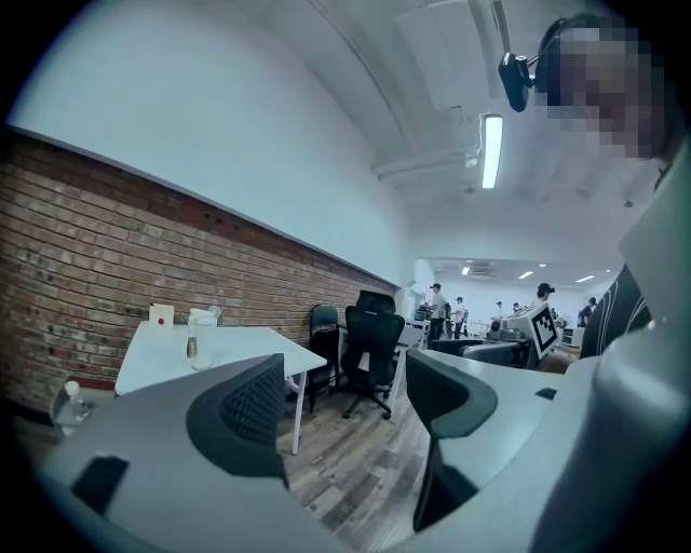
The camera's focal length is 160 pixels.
Is a bottle in the frame? True or false? Answer: True.
How far is point column 254, row 210 from where the picture was taken (centimeters)? Round it. Tell me briefly. Answer: Around 84 cm.
